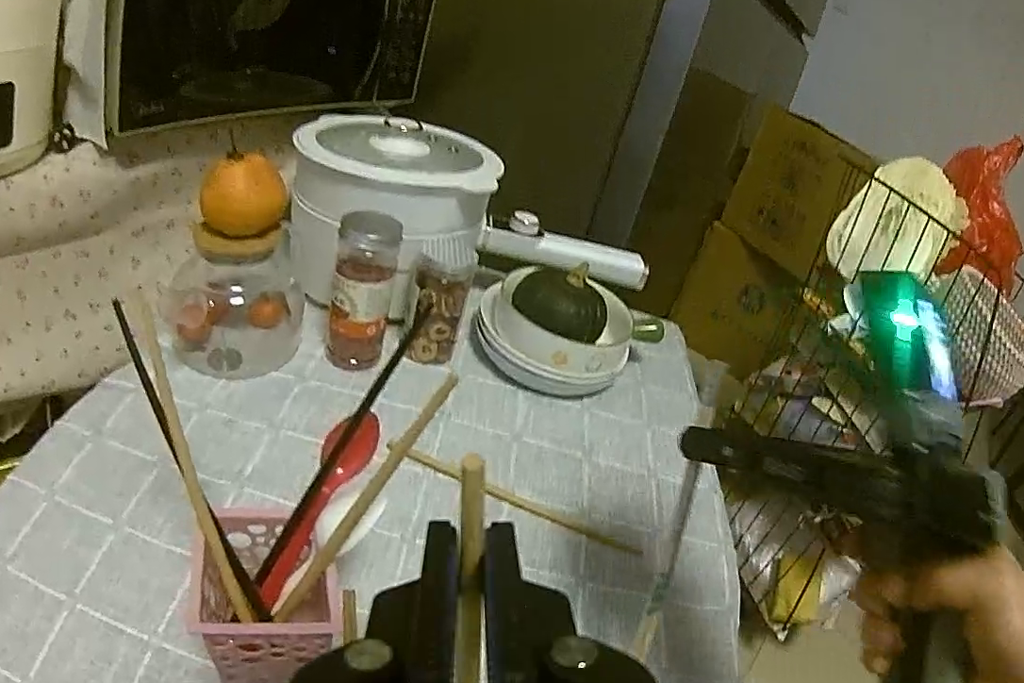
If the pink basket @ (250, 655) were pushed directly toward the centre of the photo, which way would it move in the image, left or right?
right

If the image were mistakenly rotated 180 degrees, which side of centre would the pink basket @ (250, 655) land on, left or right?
right

